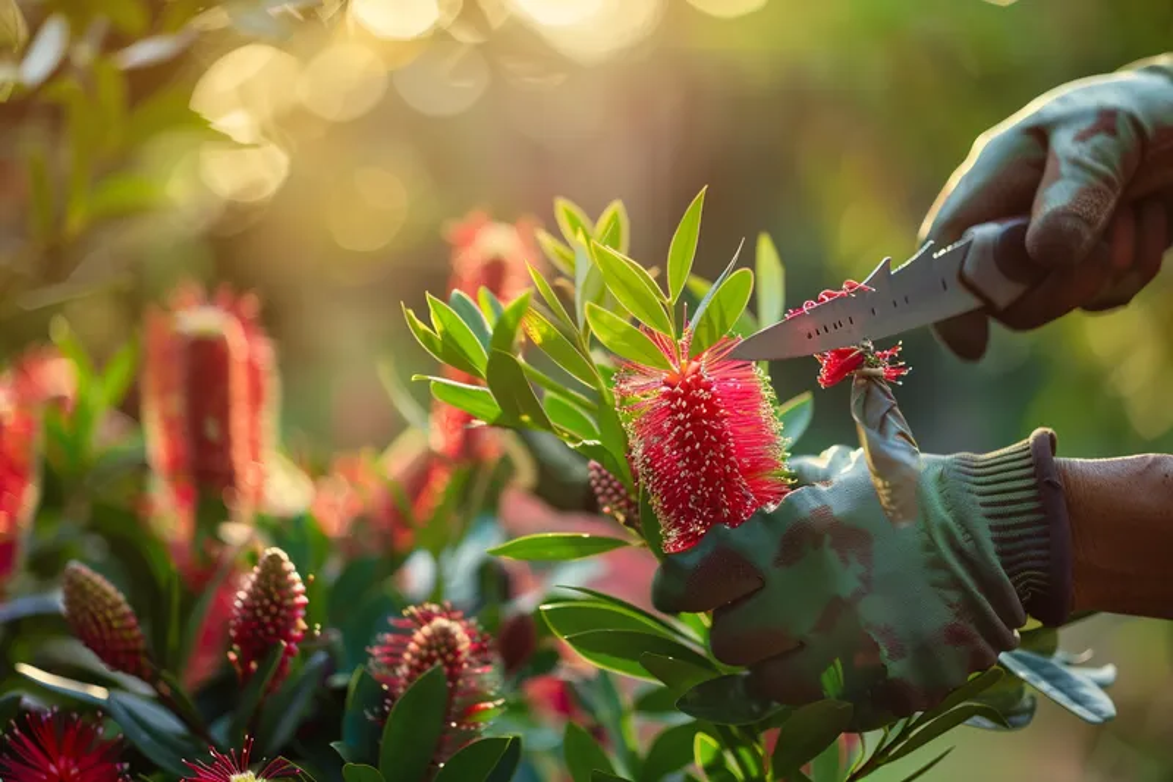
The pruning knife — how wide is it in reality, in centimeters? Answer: ~3.2 cm.
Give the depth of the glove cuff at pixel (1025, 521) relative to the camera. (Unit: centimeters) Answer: ~67.1 cm.
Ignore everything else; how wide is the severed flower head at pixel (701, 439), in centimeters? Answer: ~6.4 cm.
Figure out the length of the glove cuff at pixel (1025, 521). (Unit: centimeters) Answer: ~8.1 cm.
